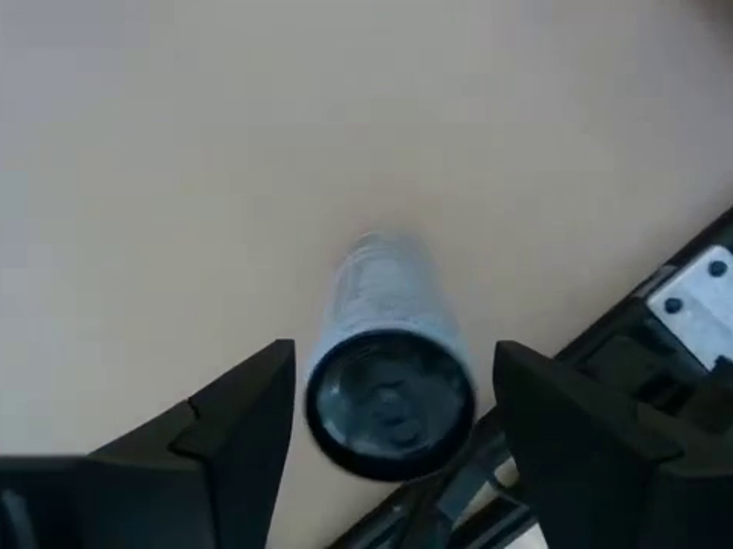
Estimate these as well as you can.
The forward distance from the fingertips along the approach axis to the silver canned beverage at 387,386 is 2.7 cm.
The horizontal and vertical correction to target the silver canned beverage at 387,386 is 0.1 cm left and 2.4 cm down.
